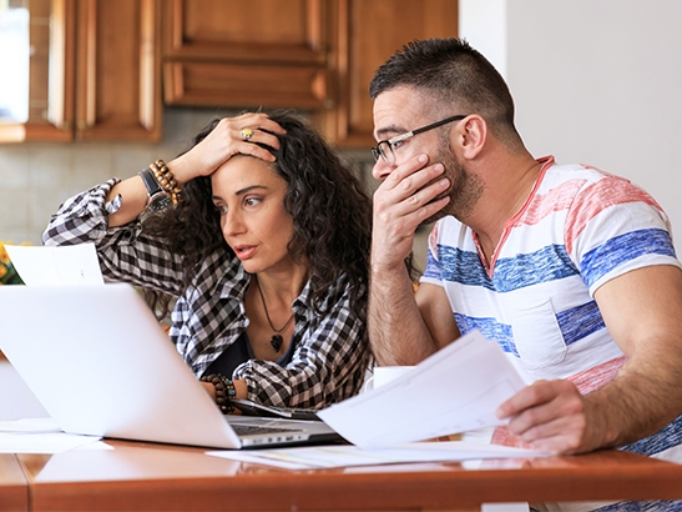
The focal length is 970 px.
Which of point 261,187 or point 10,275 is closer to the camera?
point 261,187

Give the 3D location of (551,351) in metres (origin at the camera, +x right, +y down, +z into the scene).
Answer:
(0.29, 0.13, 1.31)

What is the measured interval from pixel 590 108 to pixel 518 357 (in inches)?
37.8

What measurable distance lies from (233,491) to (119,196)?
3.53ft

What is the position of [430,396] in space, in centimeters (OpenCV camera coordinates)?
(8, 12, 83)

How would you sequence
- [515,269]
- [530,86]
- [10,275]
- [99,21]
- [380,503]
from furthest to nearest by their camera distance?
[99,21], [10,275], [530,86], [515,269], [380,503]

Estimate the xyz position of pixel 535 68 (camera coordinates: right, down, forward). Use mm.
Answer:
(424, -409, 2112)

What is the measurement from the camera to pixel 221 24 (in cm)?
401

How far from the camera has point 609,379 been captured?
4.17 feet

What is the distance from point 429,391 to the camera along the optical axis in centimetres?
82

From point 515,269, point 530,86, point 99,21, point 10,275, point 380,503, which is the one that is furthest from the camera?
point 99,21

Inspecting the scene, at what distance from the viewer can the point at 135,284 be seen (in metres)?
1.85

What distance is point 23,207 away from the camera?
416cm

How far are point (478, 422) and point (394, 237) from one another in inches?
24.8

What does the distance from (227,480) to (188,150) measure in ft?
3.78

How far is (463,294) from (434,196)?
6.5 inches

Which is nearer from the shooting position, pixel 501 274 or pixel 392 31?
pixel 501 274

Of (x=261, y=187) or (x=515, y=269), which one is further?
(x=261, y=187)

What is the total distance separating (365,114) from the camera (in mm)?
4148

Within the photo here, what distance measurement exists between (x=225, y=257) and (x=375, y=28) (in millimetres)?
2568

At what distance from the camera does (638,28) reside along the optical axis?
2.16m

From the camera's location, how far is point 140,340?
3.03ft

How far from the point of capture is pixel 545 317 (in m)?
1.30
